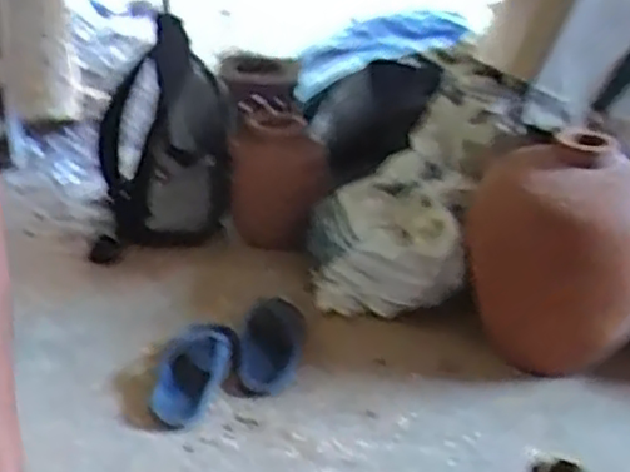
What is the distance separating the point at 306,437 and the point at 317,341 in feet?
0.75

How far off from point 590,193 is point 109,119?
0.98m

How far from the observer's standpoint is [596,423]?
1.21 metres

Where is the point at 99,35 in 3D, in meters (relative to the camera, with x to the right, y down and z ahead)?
(-0.682, -0.635, 2.677)

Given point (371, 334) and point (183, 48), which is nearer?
point (371, 334)

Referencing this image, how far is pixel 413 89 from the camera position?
168.5 centimetres

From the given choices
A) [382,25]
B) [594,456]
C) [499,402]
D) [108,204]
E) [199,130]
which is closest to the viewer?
[594,456]

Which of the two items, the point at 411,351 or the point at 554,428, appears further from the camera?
the point at 411,351

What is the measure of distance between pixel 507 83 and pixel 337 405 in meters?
0.58

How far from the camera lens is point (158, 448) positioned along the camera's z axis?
117.1cm

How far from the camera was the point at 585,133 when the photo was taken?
1.33 metres

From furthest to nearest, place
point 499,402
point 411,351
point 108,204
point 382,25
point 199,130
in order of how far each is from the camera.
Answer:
point 382,25, point 108,204, point 199,130, point 411,351, point 499,402

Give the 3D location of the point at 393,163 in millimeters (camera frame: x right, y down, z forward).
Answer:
(145, -134, 1564)

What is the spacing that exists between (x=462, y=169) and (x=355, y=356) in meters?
0.36

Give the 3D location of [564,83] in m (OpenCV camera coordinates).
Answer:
(0.398, -0.244, 1.362)

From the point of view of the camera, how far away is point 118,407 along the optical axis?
1.24 meters

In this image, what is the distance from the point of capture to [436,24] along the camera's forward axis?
229.5 cm

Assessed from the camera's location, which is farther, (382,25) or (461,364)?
(382,25)

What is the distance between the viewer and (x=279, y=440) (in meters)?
1.21

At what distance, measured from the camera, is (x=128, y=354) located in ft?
4.51

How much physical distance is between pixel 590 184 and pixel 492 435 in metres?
0.41

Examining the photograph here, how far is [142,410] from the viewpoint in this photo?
1242 mm

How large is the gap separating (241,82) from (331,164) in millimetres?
407
